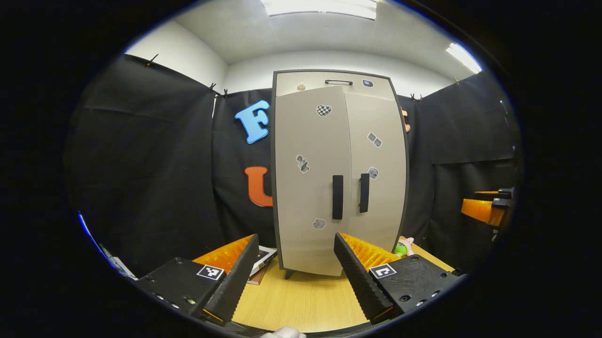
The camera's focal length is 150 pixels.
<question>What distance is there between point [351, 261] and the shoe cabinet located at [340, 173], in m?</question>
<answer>The distance from point [351, 261] to the shoe cabinet located at [340, 173] is 0.313 m.</answer>
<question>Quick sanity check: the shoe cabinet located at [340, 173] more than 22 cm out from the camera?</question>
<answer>Yes.</answer>
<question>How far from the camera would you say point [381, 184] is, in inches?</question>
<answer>The camera sees point [381, 184] at a depth of 17.4 in.</answer>
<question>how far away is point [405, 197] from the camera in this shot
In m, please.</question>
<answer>Point [405, 197] is at a depth of 0.447 m.</answer>
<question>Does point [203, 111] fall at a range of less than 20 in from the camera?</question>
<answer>No.</answer>
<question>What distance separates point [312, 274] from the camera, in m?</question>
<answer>Relative to the camera, point [312, 274] sits at a depth of 0.587 m.</answer>
